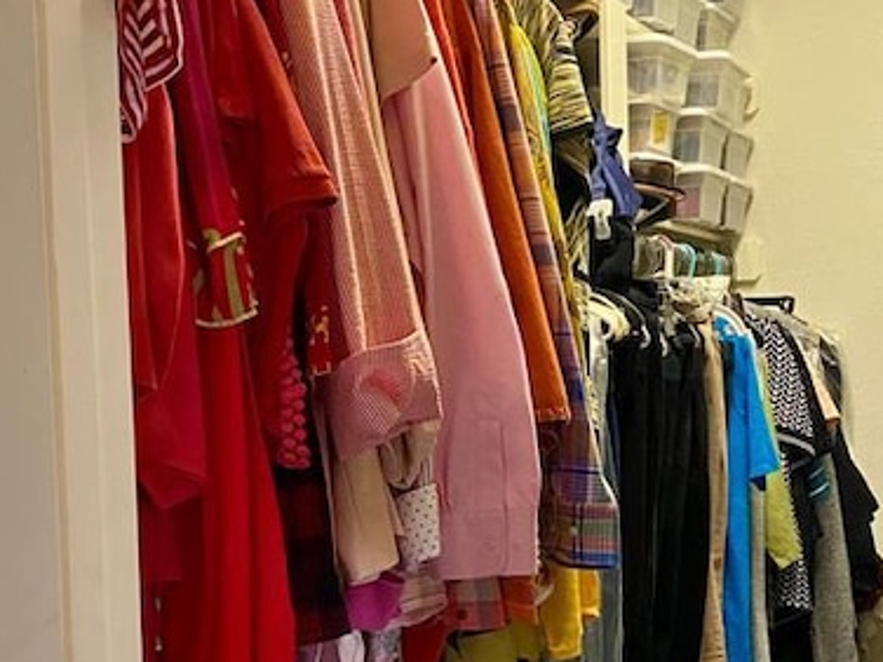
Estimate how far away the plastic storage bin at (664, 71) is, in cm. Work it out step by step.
Edge pixels: (660, 34), (660, 105)
Actual size: about 14.5 cm
Size in pixels = 105 - 34 = 71 px
Focal length: about 1570 px
Depth = focal length * actual size / size in pixels = 1570 * 14.5 / 71 = 320.6 cm
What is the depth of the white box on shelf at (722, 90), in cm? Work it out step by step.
Edge pixels: (725, 54), (725, 123)
Actual size: about 15.1 cm
Size in pixels = 123 - 54 = 69 px
Depth = focal length * actual size / size in pixels = 1570 * 15.1 / 69 = 343.6 cm
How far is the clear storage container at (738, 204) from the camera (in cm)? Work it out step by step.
Edge pixels: (743, 180), (735, 237)
Actual size: about 12.9 cm
Size in pixels = sqrt((743 - 735)^2 + (237 - 180)^2) = 58 px
Depth = focal length * actual size / size in pixels = 1570 * 12.9 / 58 = 349.2 cm
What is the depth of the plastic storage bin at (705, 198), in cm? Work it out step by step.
Edge pixels: (705, 168), (705, 228)
Actual size: about 13.3 cm
Size in pixels = 228 - 168 = 60 px
Depth = focal length * actual size / size in pixels = 1570 * 13.3 / 60 = 348.0 cm
